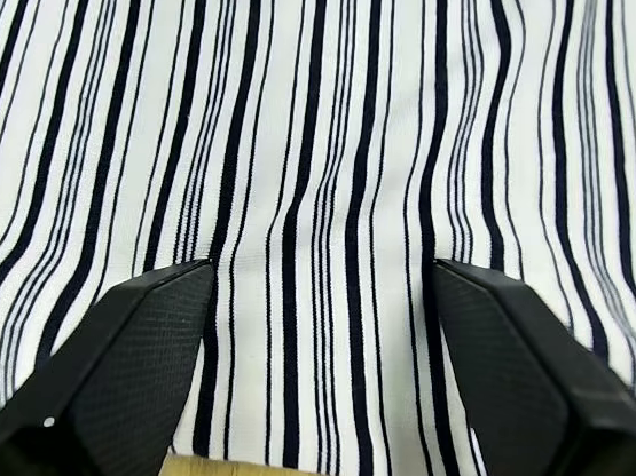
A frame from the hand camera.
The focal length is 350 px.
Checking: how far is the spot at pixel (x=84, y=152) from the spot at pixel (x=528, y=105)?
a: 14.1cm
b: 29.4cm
a
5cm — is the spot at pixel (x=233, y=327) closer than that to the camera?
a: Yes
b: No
b
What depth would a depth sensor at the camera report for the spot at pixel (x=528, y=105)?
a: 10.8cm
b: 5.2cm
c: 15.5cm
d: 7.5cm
a
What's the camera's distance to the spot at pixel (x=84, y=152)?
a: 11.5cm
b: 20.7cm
a
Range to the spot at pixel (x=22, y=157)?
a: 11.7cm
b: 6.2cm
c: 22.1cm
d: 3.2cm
a
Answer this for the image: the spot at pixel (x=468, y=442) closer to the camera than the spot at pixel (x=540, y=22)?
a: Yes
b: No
a
